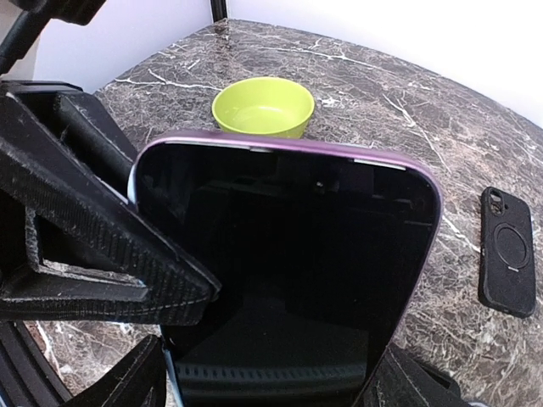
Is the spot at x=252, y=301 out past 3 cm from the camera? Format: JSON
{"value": true}
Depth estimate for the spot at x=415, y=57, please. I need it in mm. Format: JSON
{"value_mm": 486}
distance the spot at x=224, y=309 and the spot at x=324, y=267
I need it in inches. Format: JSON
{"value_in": 1.2}
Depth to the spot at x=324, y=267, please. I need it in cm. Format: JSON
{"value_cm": 6.9}
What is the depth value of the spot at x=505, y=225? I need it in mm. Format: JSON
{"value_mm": 244}
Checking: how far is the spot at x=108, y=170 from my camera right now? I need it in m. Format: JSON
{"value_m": 0.080}
